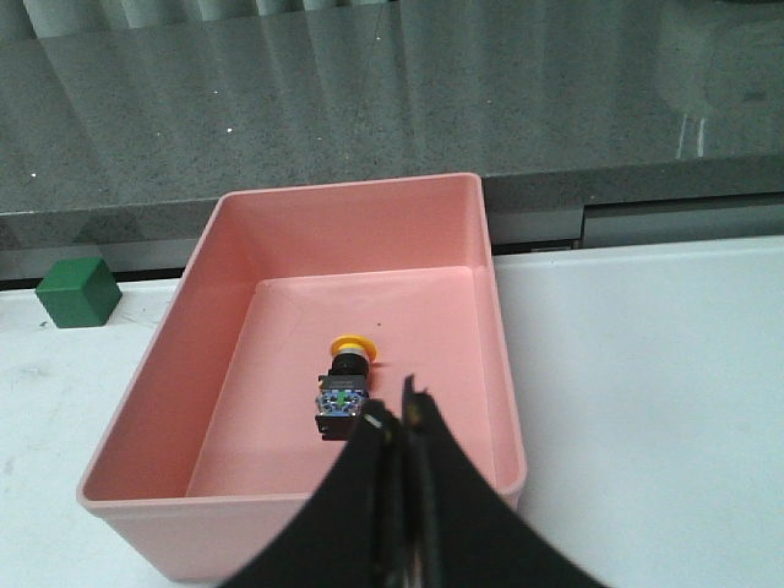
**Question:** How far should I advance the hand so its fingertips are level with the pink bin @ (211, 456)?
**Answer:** 28.1 cm in the pointing direction.

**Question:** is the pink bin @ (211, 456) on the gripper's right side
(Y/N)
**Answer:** N

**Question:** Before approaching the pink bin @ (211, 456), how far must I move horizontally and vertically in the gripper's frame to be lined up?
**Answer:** The gripper should go 13.8 cm to the left and 21.3 cm down.

